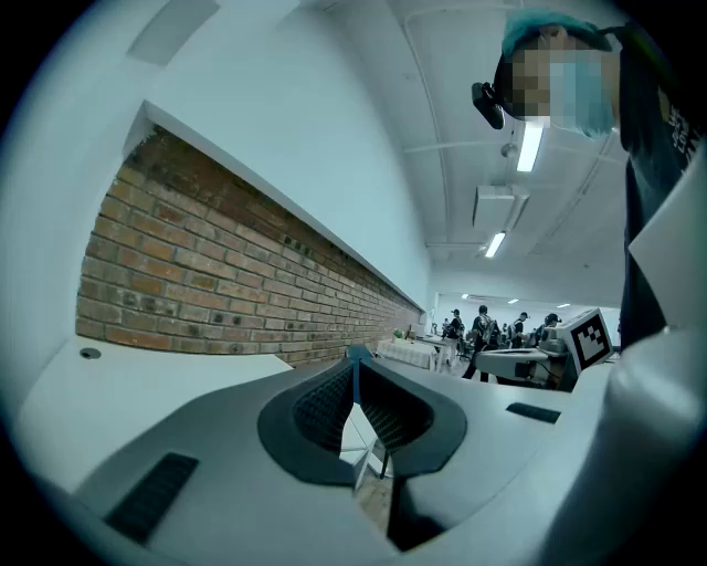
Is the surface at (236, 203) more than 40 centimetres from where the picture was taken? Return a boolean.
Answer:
true
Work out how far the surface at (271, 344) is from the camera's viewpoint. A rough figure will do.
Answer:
about 75 centimetres
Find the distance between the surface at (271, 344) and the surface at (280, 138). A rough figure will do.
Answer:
about 91 centimetres
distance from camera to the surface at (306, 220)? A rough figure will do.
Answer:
about 78 centimetres
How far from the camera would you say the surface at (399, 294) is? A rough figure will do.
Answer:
about 259 centimetres
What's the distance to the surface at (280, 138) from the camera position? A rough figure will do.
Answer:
about 51 centimetres
